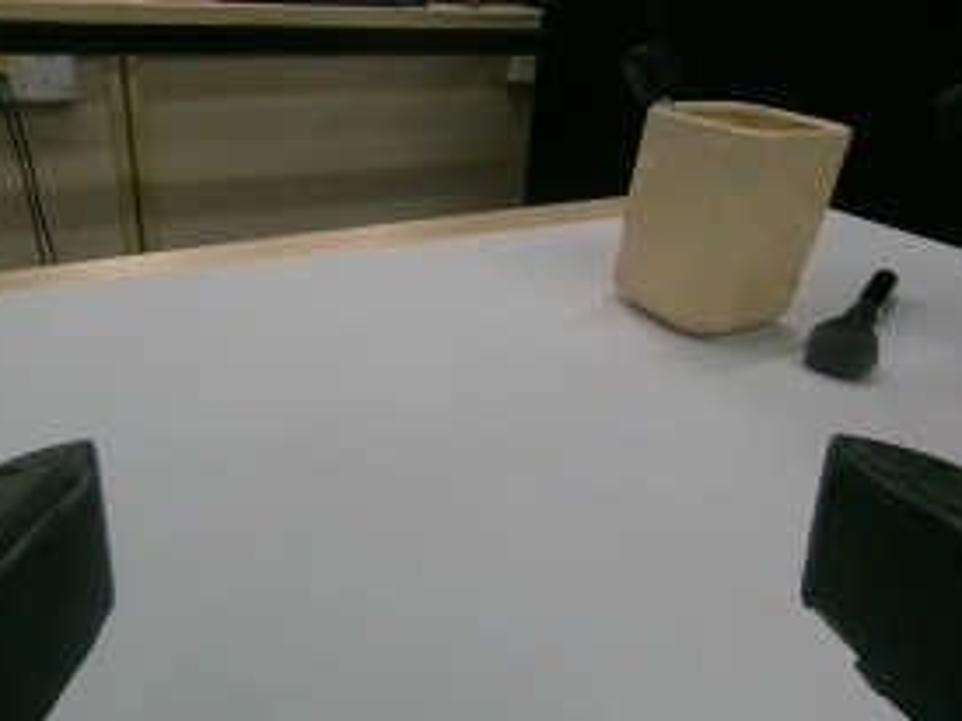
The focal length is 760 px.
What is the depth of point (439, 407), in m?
0.336
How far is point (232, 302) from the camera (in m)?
0.419
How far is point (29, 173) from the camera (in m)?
1.340
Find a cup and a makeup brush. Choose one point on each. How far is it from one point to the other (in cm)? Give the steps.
Cup: at (739, 162), depth ≈ 36.2 cm
Makeup brush: at (841, 348), depth ≈ 37.8 cm
Gap in the image plane ≈ 10.5 cm
Depth gap = 37.8 − 36.2 = 1.6 cm
Total distance = √(gap in the image plane² + depth gap²) = √(10.5² + 1.6²) = 10.6 cm
